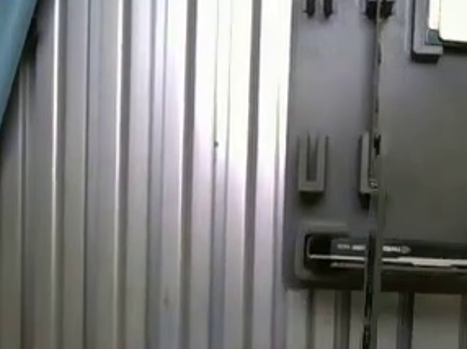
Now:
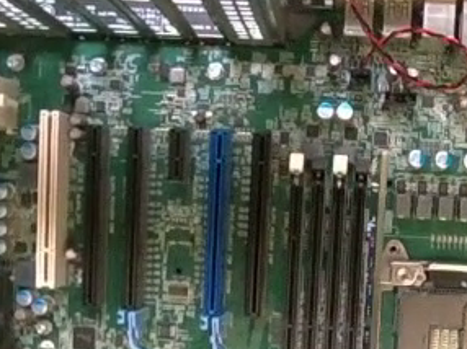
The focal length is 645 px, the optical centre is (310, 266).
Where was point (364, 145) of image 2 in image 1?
out of view
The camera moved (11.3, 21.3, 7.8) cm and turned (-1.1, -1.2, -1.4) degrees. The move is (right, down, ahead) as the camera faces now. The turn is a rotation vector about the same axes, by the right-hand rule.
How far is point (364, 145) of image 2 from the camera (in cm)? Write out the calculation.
Same point in image 1: out of view, so can't triangulate
Depth by eye ≈ 31.7 cm
